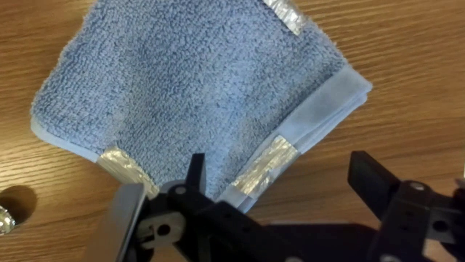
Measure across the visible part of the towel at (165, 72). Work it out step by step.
Real size ≈ 17.9 cm
Edges: (73, 38), (327, 133)
Size in the image = √((327 - 73)² + (133 - 38)²) = 271 px
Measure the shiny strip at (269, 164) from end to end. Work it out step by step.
Real size ≈ 5.1 cm
Edges: (243, 192), (290, 143)
Size in the image = √((290 - 243)² + (192 - 143)²) = 68 px
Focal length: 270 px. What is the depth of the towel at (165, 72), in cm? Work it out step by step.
Depth = focal length · real size / size in the image = 270 · 17.9 / 271 = 17.8 cm
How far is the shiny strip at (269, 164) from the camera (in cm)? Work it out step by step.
Depth = focal length · real size / size in the image = 270 · 5.1 / 68 = 20.2 cm
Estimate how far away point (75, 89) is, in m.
0.173
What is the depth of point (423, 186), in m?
0.116
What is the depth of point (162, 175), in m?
0.191
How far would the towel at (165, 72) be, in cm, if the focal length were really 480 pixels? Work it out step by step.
Depth = focal length · real size / size in the image = 480 · 17.9 / 271 = 31.7 cm
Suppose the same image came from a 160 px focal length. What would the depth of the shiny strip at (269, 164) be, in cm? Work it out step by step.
Depth = focal length · real size / size in the image = 160 · 5.1 / 68 = 12.0 cm
